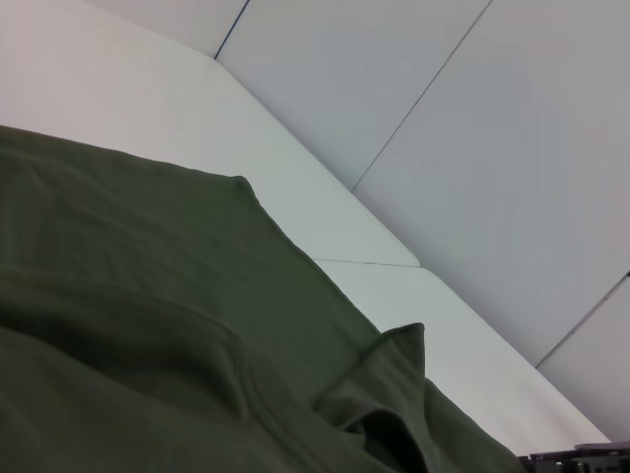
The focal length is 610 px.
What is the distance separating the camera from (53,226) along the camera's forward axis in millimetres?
412

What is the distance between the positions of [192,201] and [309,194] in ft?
0.965

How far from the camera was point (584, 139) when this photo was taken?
834 millimetres

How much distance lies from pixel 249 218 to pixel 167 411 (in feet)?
1.018

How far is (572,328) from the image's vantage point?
830 mm

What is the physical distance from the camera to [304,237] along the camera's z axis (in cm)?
70.2

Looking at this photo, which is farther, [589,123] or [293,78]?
[293,78]

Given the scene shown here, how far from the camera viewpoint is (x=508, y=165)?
0.888 m

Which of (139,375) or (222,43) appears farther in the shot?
(222,43)

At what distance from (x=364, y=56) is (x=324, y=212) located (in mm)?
340

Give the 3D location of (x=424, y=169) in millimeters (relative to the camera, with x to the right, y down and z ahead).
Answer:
(170, -104, 958)

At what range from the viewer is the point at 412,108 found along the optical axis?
0.975 meters

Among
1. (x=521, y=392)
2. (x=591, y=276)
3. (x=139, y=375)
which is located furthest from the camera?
(x=591, y=276)

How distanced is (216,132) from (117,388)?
541 mm

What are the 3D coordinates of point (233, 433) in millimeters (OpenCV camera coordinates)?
(-47, 113, 352)

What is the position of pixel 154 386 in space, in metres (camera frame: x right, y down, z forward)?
(-0.092, 0.087, 0.355)

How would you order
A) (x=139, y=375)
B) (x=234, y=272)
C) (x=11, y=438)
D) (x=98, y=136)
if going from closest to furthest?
(x=11, y=438) < (x=139, y=375) < (x=234, y=272) < (x=98, y=136)

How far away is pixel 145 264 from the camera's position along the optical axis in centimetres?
44.0

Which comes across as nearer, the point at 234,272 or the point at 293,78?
the point at 234,272

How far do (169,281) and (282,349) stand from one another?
9.8cm

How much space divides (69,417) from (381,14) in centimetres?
87.0

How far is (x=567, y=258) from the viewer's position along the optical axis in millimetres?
839

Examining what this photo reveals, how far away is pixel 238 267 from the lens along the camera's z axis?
1.708ft
